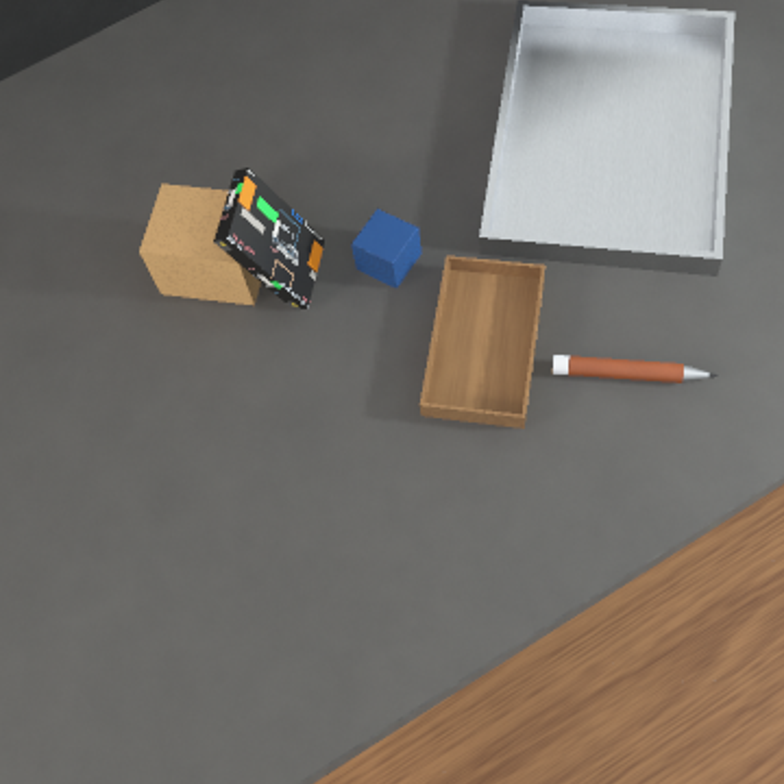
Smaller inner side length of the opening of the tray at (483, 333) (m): 0.090 m
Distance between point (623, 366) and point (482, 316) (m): 0.145 m
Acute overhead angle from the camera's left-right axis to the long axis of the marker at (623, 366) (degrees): 7°
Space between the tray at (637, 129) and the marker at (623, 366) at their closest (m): 0.104 m
